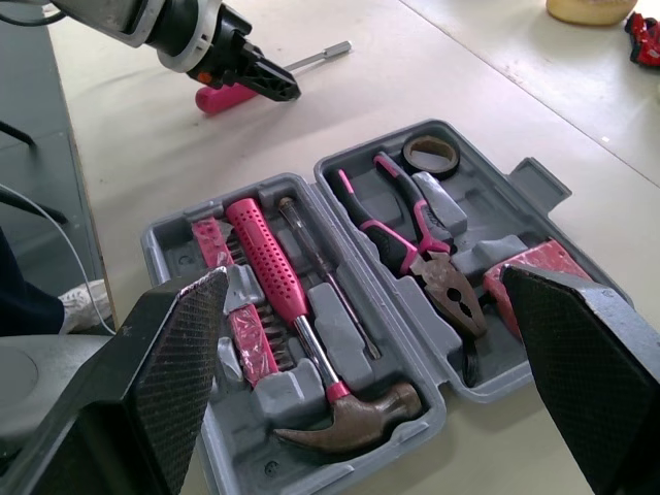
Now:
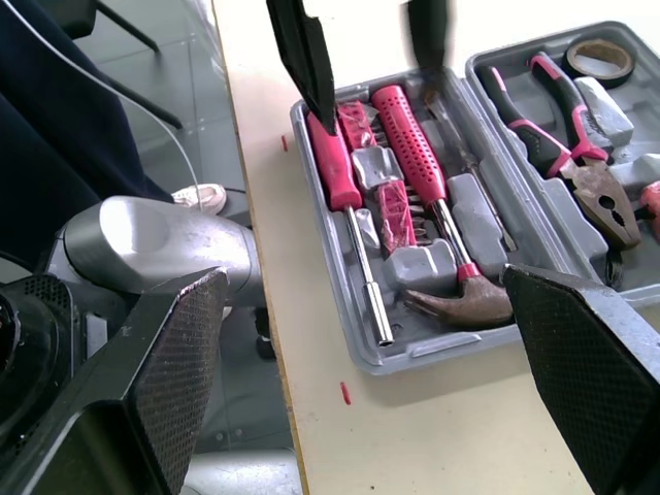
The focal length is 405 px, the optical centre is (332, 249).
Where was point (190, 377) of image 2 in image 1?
on the gripper
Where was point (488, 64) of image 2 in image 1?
[335, 167]
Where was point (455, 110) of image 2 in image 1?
[308, 217]
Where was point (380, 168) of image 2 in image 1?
[239, 288]
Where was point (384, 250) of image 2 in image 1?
[247, 382]
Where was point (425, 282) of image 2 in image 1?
[293, 412]
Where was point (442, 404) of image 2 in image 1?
out of view
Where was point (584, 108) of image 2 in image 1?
[423, 203]
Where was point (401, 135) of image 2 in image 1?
[256, 251]
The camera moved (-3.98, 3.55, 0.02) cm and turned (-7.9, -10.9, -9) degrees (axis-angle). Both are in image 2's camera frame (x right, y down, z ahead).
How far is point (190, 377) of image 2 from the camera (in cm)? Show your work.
In image 1: it moves with the camera, so can't triangulate
Depth by eye: about 7.6 cm
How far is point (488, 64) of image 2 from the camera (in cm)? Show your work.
In image 1: (335, 167)
Lens distortion: small
Corrected for the turn = (335, 167) rotated by (7.9, 10.9, 9) degrees = (433, 112)
Disparity in x = 433 - 488 = -55 px
Pixels from centre = 433 - 332 = 101 px
Depth = (focal length * move right - pixels from centre * move ahead) / disparity = (405 * (-3.98) - 101 * 0.02) / (-55) = (-1611.9 - 2.02) / (-55) = -1613.92 / (-55) = 29.3 cm
